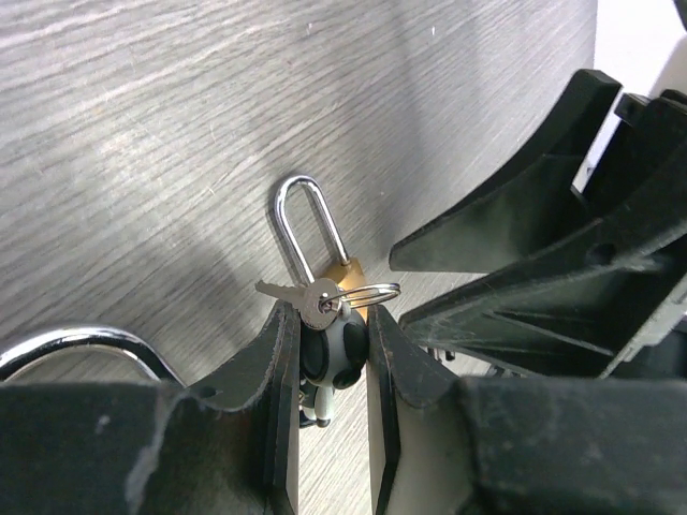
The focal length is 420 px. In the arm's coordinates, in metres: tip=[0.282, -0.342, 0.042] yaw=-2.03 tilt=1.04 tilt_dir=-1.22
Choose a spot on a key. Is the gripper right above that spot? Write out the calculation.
Key: pixel (305, 298)
Where the gripper would land: (282, 297)
Offset right in the image ≈ -0.023 m (measured in the arm's xy plane; from this camera angle, the point appears right of the landing spot)
Offset up in the image ≈ 0.012 m
Image right, in the arm's axes = (cos(yaw), sin(yaw)) = (cos(-2.03), sin(-2.03)) = (-0.443, -0.896)
Image up, in the arm's axes = (-sin(yaw), cos(yaw)) = (0.896, -0.443)
Move = offset right × image right + offset up × image up = -0.023 × (-0.443, -0.896) + 0.012 × (0.896, -0.443) = (0.021, 0.015) m
New position = tip + move = (0.282, -0.342) + (0.021, 0.015) = (0.303, -0.327) m
Distance to move = √(0.021² + 0.015²) = 0.026 m
Lined up (within 0.02 m)? 0.026 ≥ 0.02, so no
